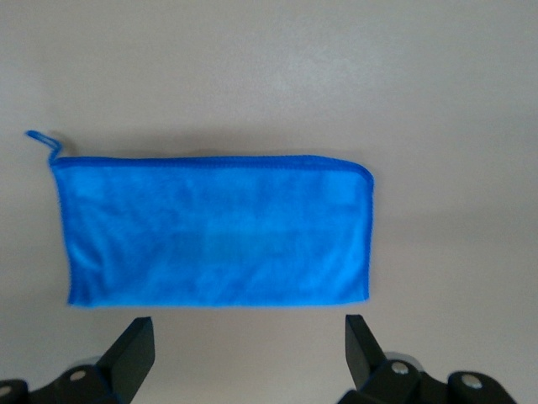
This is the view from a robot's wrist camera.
Q1. So is the whole towel @ (214, 229) left of the fingers, or right of them?
A1. Left, as far as I can tell.

Q2. So is the small loop tag @ (41, 138) left of the fingers, or right of them?
A2. Left, as far as I can tell.

Q3. If we only count the gripper's forward direction, how far is the small loop tag @ (41, 138) from the fingertips?
A3. About 13.1 cm.

Q4. How far does the arm still need to advance before the fingertips are even with the whole towel @ (214, 229)?
A4. Around 14.6 cm forward.

Q5. How far up or down in the gripper frame must the TCP shift to be aligned with the whole towel @ (214, 229)?
A5. 1.9 cm up relative to the gripper axis.

